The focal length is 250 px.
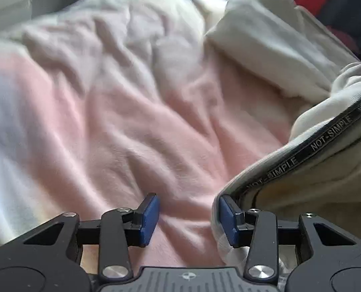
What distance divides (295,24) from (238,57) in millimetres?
166

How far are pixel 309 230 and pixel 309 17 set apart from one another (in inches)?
17.98

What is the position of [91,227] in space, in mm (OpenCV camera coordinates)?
(-35, 32, 90)

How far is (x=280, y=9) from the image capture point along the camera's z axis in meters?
0.365

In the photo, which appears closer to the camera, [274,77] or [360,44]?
[274,77]

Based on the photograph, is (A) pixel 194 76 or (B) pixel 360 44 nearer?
(A) pixel 194 76

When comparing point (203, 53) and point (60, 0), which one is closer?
point (203, 53)

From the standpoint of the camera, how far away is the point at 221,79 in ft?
0.976

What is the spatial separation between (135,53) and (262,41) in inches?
6.51

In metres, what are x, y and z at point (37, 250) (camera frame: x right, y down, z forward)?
(-0.046, 0.033, 0.064)

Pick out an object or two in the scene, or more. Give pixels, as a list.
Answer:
- sweatpants [337, 148]
- pink blanket [93, 115]

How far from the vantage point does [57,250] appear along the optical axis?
0.066 m

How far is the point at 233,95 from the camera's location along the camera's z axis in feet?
0.940

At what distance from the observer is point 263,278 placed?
0.058 metres

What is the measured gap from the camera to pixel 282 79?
11.62 inches

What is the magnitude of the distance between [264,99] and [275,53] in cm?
6.3

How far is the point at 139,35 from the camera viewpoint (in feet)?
0.959

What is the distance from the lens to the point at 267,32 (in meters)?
0.307
